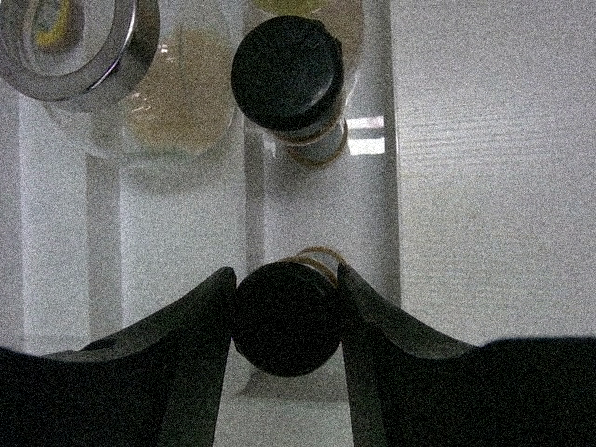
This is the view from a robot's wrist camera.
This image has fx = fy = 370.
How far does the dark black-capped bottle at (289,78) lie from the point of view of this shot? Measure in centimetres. 12.7
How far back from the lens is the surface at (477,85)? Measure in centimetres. 21.9
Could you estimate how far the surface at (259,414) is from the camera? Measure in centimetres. 24.1
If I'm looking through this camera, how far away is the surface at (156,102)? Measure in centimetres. 16.8
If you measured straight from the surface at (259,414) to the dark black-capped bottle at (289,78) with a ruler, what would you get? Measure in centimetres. 21.1
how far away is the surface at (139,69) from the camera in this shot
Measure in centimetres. 14.4
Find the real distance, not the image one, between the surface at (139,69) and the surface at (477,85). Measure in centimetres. 18.7
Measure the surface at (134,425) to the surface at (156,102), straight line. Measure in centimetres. 14.4
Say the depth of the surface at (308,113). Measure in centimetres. 12.7
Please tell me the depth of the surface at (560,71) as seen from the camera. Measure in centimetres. 21.3
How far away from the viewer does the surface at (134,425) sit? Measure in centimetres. 6.2
